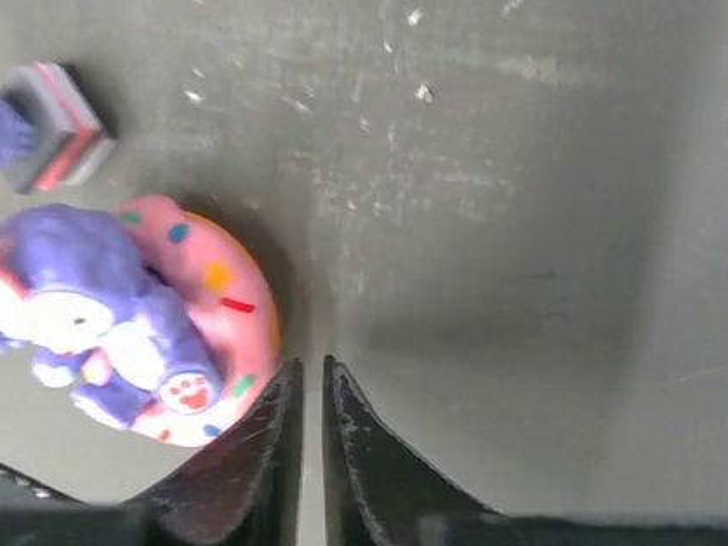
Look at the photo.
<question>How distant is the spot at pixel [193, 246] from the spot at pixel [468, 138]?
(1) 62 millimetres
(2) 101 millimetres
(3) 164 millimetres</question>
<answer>(1)</answer>
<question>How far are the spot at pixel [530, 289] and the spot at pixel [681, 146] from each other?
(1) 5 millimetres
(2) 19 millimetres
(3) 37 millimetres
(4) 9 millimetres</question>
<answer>(3)</answer>
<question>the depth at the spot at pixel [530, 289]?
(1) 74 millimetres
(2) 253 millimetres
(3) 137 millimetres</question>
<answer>(3)</answer>
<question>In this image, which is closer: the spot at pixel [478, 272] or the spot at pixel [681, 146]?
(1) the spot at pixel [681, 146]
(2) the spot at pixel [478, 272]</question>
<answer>(1)</answer>
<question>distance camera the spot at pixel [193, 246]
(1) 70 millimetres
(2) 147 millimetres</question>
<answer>(2)</answer>
